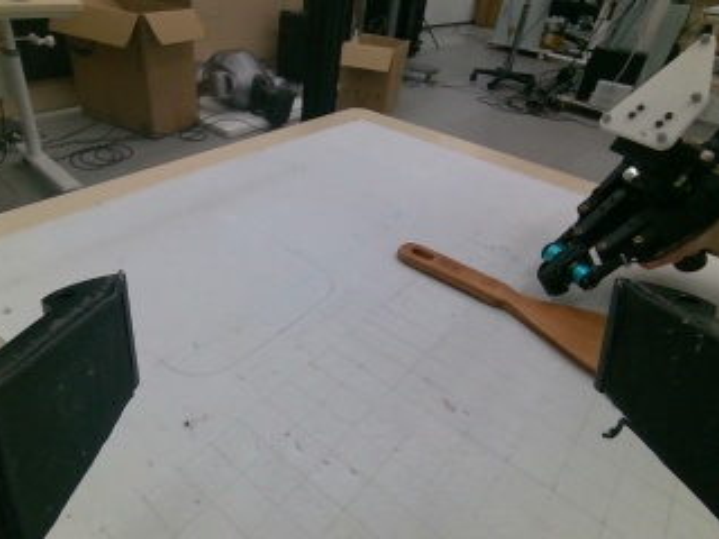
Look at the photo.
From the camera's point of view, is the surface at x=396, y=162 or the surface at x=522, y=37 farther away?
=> surface at x=522, y=37
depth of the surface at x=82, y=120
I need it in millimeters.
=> 2179
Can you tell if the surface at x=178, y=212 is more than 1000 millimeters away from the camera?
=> no
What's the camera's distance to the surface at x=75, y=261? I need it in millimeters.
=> 347
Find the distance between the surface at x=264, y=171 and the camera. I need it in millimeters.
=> 519
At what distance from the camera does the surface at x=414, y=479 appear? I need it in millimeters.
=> 244
